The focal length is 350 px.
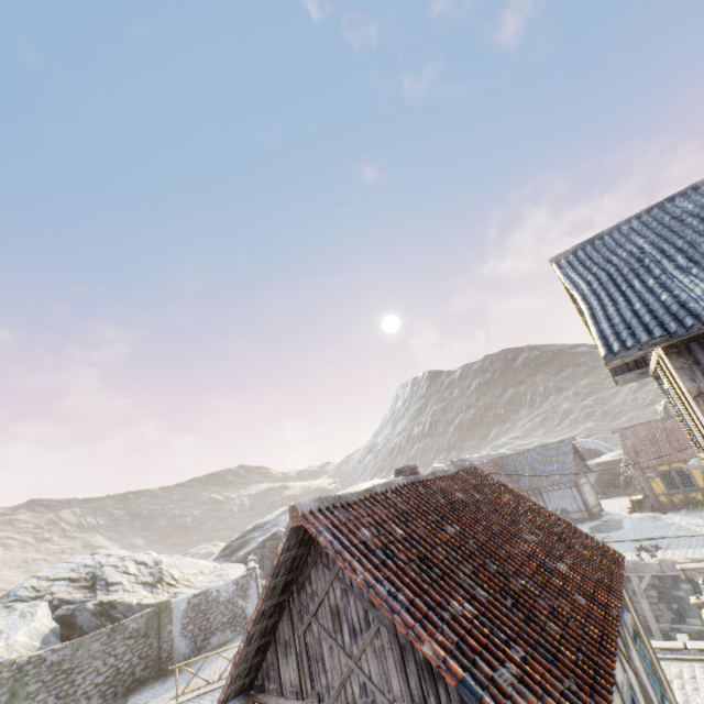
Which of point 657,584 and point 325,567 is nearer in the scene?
point 325,567

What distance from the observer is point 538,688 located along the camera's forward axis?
4.03 metres

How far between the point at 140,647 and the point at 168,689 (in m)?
3.01

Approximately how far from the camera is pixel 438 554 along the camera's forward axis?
587 centimetres

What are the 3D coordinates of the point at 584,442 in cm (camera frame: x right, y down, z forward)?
(3226, 1258, 4881)

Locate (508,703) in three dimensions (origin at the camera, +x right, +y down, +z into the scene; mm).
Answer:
(1687, 3783, 3789)

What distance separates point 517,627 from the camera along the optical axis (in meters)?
4.97

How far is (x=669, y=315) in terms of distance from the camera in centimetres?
532

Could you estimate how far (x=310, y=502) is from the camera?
5867 mm

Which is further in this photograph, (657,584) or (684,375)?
(657,584)

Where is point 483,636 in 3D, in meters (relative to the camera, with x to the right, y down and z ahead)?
(1.70, 3.68, 4.55)

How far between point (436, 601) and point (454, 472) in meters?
5.68

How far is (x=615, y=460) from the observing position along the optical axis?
124 ft

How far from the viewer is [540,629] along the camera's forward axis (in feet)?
16.7

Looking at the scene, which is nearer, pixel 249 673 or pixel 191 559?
pixel 249 673

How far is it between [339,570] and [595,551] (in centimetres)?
680

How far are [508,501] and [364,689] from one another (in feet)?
19.8

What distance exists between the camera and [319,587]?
19.5 feet

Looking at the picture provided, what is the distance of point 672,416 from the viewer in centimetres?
2608

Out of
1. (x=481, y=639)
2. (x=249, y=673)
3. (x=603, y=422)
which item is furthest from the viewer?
(x=603, y=422)

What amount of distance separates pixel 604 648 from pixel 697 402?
3906 mm

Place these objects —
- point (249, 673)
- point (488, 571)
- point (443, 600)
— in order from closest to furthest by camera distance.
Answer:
point (443, 600) < point (488, 571) < point (249, 673)

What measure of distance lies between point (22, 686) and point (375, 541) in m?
19.8
